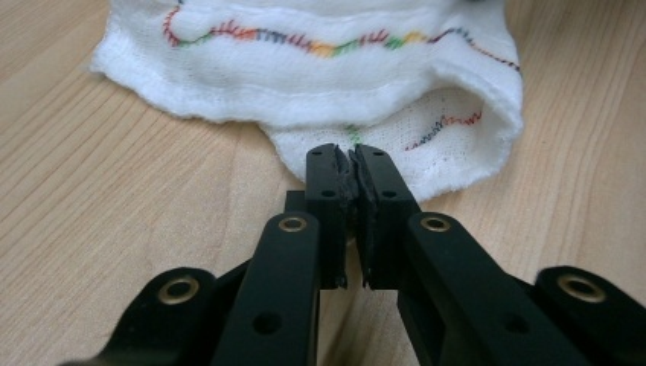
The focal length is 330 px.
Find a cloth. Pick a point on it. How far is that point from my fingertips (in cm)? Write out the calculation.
Where the fingertips would meet: pixel (352, 189), depth: about 11.2 cm
Cloth: pixel (386, 73), depth: about 10.9 cm
Ahead = object depth - fingertip depth = 10.9 - 11.2 = -0.3 cm
Right of the fingertips: about 1.1 cm
Down from the fingertips: about -3.8 cm
Total distance = sqrt(ahead^2 + right^2 + down^2) = sqrt((-0.3)^2 + 1.1^2 + (-3.8)^2) = 4.0 cm
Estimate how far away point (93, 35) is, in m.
0.150
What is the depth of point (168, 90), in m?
0.129
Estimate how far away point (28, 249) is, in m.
0.104
